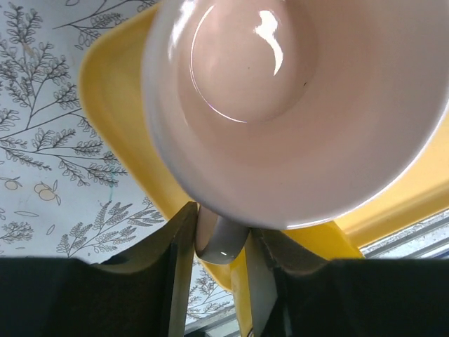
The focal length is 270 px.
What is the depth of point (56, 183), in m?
0.174
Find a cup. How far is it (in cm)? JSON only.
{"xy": [290, 108], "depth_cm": 14.7}
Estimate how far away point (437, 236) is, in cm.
26.0
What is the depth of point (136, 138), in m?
0.163
